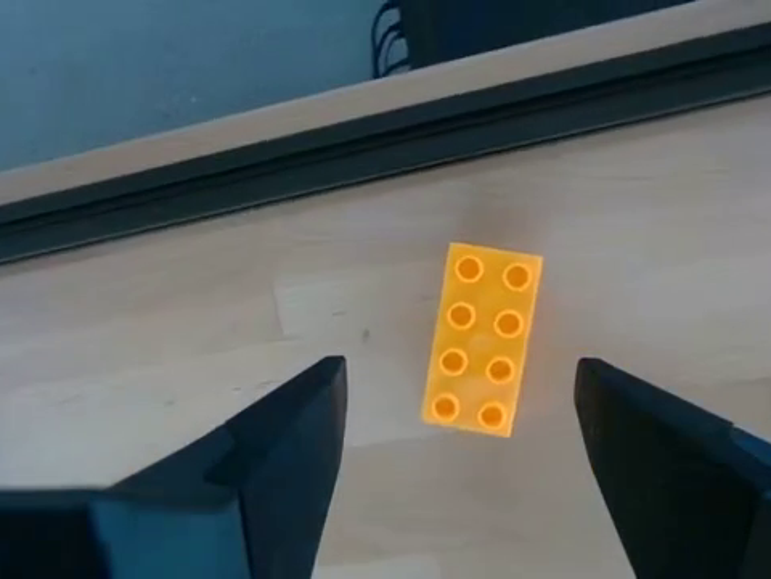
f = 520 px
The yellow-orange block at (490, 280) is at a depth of 18.0 cm.
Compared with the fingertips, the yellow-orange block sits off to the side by 1.5 cm right.
